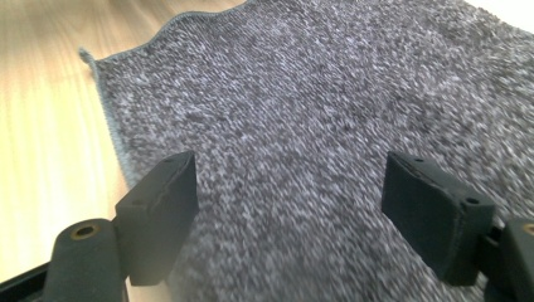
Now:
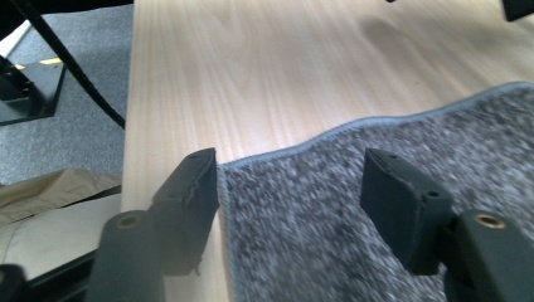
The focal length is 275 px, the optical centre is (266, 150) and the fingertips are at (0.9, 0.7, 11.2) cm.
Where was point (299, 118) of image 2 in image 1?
[118, 35]
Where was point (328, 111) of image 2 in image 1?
[140, 23]
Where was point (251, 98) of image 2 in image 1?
[85, 32]
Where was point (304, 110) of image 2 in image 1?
[121, 27]
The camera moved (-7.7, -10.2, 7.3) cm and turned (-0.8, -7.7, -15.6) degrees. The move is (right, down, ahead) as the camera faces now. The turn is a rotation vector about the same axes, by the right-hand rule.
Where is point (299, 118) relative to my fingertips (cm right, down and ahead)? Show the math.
Same point in image 1: (118, 35)
Lens distortion: small
With the camera's turn undone = (118, 35) rotated by (0.8, 7.7, 15.6) degrees = (196, 7)
Parallax in y = 7 − 118 = -111 px
Pixels from centre = 7 − 150 = -143 px
Depth = (focal length × move down − pixels from centre × move ahead) ÷ parallax = (275 × (-10.2) − (-143) × 7.3) ÷ (-111) = (-2805 − (-1043.9)) ÷ (-111) = -1761.1 ÷ (-111) = 15.9 cm
Right of the camera = (x − centre x) × depth ÷ focal length = (299 − 266) × 15.9 ÷ 275 = 1.9 cm
Down from the camera = (y − centre y) × depth ÷ focal length = (118 − 150) × 15.9 ÷ 275 = -1.9 cm
Offset = (right, down, depth) − fingertips = (1.9, -1.9, 15.9) − (0.9, 0.7, 11.2) = (1.0, -2.6, 4.7) cm
Would the fingertips close on that exact spot? no
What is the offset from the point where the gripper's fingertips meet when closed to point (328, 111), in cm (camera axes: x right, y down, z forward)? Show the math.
Same point in image 1: (140, 23)
Lens distortion: small
With the camera's turn undone = (140, 23) rotated by (0.8, 7.7, 15.6) degrees = (218, 0)
Parallax in y = 0 − 111 = -111 px
Pixels from centre = 0 − 150 = -150 px
Depth = (focal length × move down − pixels from centre × move ahead) ÷ parallax = (275 × (-10.2) − (-150) × 7.3) ÷ (-111) = (-2805 − (-1095)) ÷ (-111) = -1710 ÷ (-111) = 15.4 cm
Right of the camera = (x − centre x) × depth ÷ focal length = (328 − 266) × 15.4 ÷ 275 = 3.5 cm
Down from the camera = (y − centre y) × depth ÷ focal length = (111 − 150) × 15.4 ÷ 275 = -2.2 cm
Offset = (right, down, depth) − fingertips = (3.5, -2.2, 15.4) − (0.9, 0.7, 11.2) = (2.6, -2.9, 4.2) cm
Would the fingertips close on that exact spot? no
